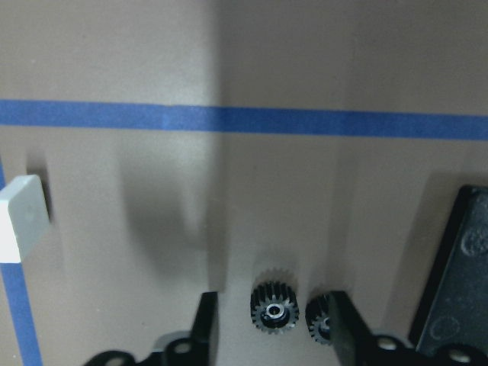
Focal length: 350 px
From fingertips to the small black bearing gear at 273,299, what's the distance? 0.7 cm.
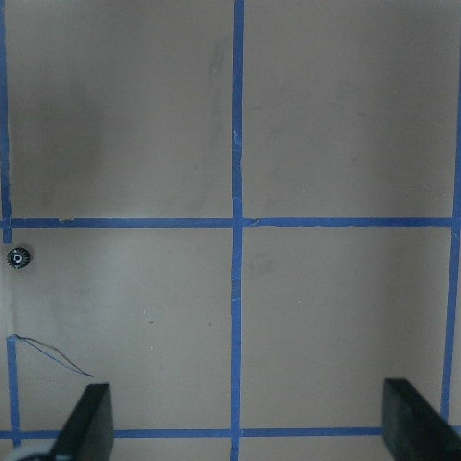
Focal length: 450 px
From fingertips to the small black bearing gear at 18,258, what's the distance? 38.3 cm.
